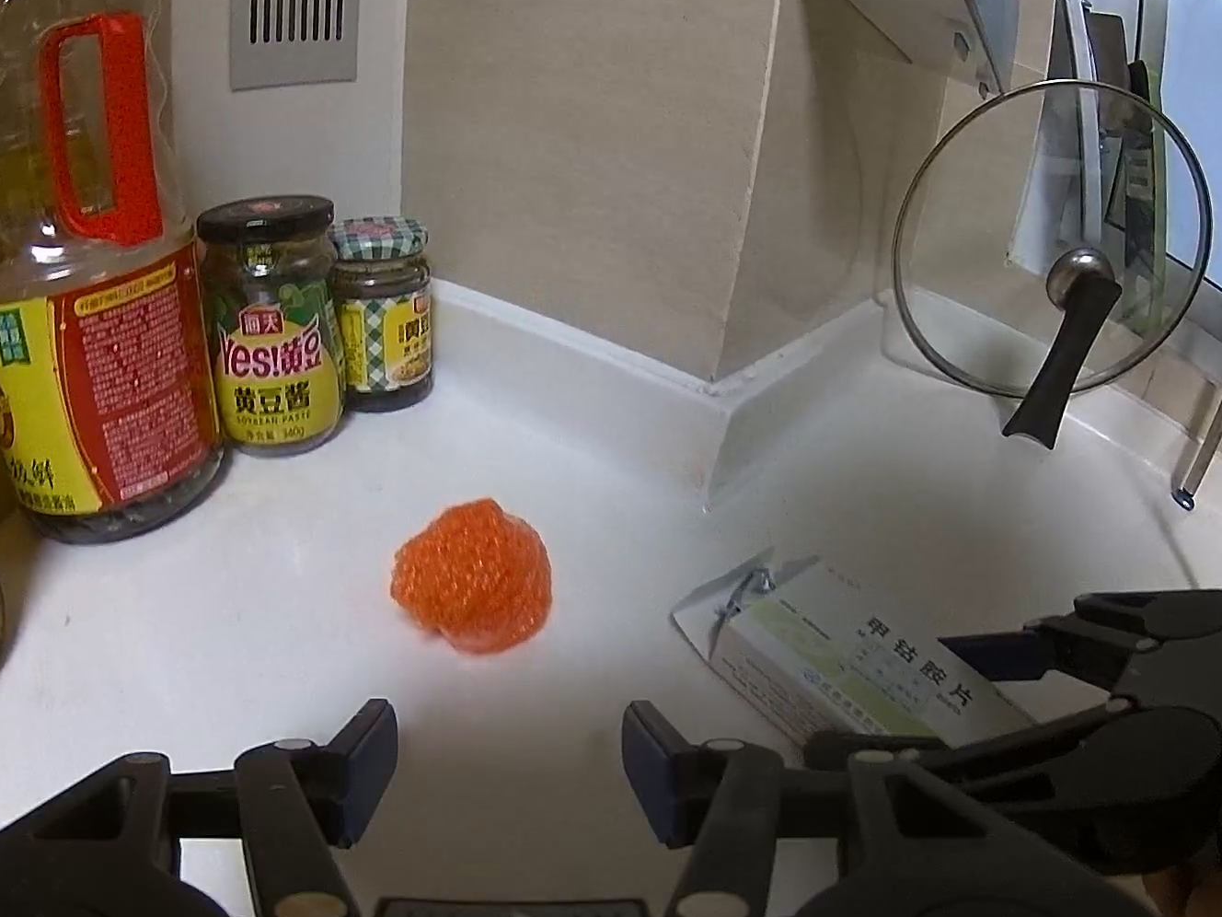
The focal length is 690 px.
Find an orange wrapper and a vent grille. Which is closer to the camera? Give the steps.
Orange wrapper: at (471, 576), depth ≈ 22.5 cm
Vent grille: at (292, 28), depth ≈ 27.2 cm
Depths: 22.5 < 27.2
Closer: orange wrapper
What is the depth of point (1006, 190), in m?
0.475
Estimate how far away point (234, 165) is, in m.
0.299
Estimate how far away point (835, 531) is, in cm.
32.5
